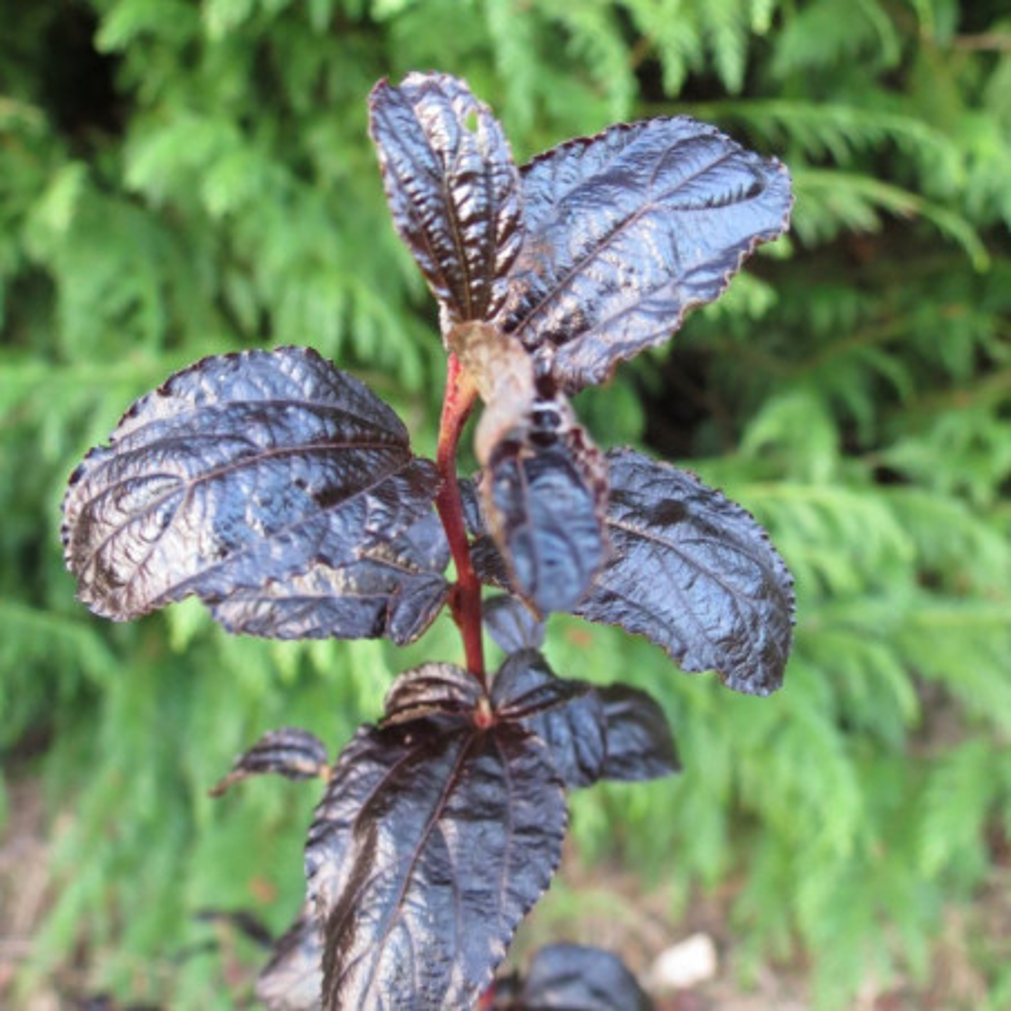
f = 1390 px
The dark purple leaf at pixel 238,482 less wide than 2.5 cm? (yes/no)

No.

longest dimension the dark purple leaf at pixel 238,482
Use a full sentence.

Measured along its longest side, the dark purple leaf at pixel 238,482 is about 6.0 cm.

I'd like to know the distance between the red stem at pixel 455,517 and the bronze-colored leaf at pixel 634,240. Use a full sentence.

The distance of the red stem at pixel 455,517 from the bronze-colored leaf at pixel 634,240 is about 5.9 cm.

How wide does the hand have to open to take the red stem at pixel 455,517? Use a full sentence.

Measured across, the red stem at pixel 455,517 comes to 0.4 cm.

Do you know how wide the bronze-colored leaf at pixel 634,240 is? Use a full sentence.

To fit around the bronze-colored leaf at pixel 634,240, the fingers should spread 3.6 cm.

